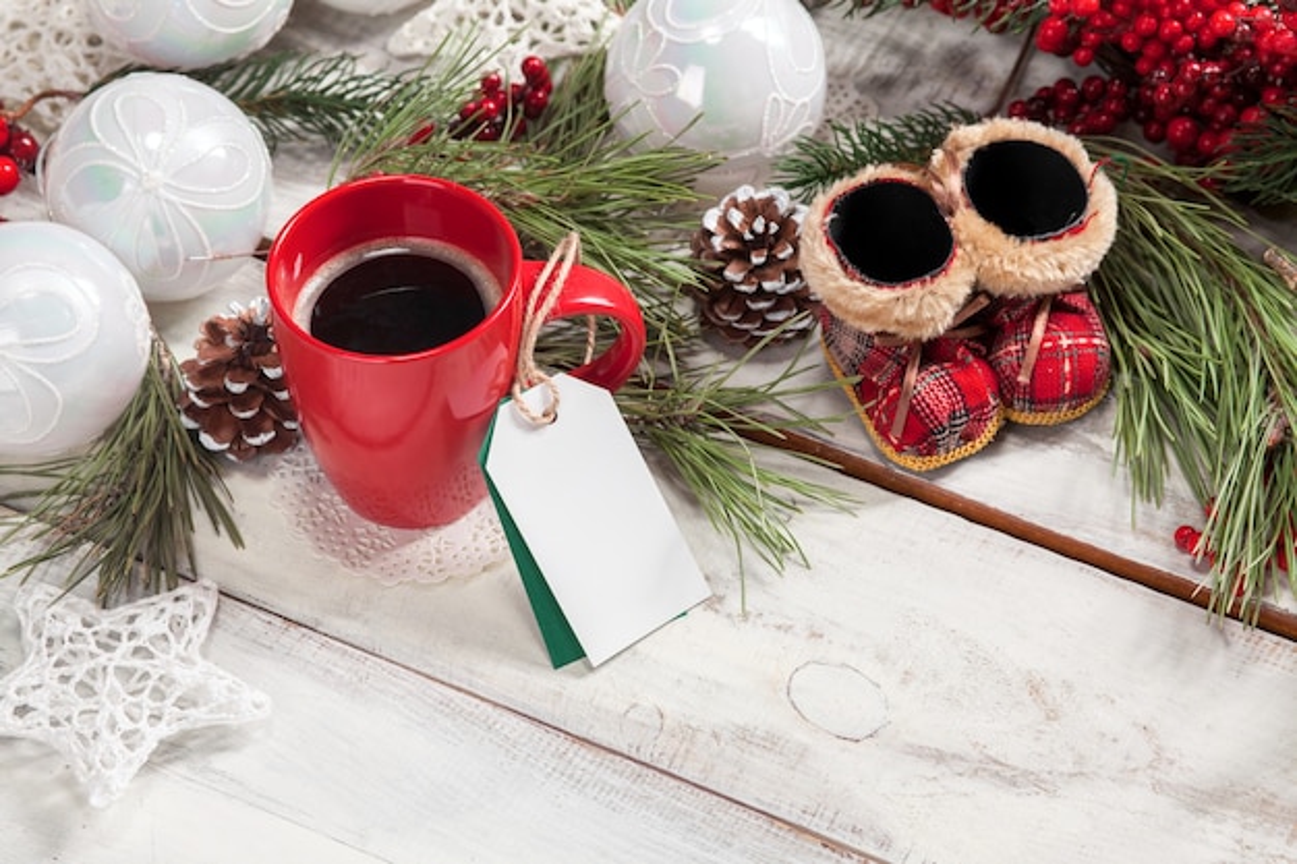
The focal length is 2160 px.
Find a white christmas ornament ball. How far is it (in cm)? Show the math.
Position in the image: (162, 181)
Endpoints: (75, 110), (249, 253)
Size in the image = √((249 - 75)² + (253 - 110)²) = 225 px
Actual size ≈ 7.8 cm
Distance from the camera = focal length × actual size / size in the image = 2160 × 7.8 / 225 = 74.9 cm
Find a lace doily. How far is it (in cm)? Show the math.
Position in the image: (380, 539)
Endpoints: (272, 496), (500, 560)
Size in the image = √((500 - 272)² + (560 - 496)²) = 237 px
Actual size ≈ 8.1 cm
Distance from the camera = focal length × actual size / size in the image = 2160 × 8.1 / 237 = 73.8 cm
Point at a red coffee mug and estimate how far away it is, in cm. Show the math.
Position in the image: (431, 390)
Endpoints: (382, 523), (452, 183)
Size in the image = √((452 - 382)² + (523 - 183)²) = 347 px
Actual size ≈ 11.0 cm
Distance from the camera = focal length × actual size / size in the image = 2160 × 11.0 / 347 = 68.5 cm
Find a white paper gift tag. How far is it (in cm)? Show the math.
Position in the image: (589, 523)
Endpoints: (533, 388), (637, 641)
Size in the image = √((637 - 533)² + (641 - 388)²) = 274 px
Actual size ≈ 8.9 cm
Distance from the camera = focal length × actual size / size in the image = 2160 × 8.9 / 274 = 70.2 cm
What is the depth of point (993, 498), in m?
0.764
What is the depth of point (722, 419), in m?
0.775
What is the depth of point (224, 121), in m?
0.757
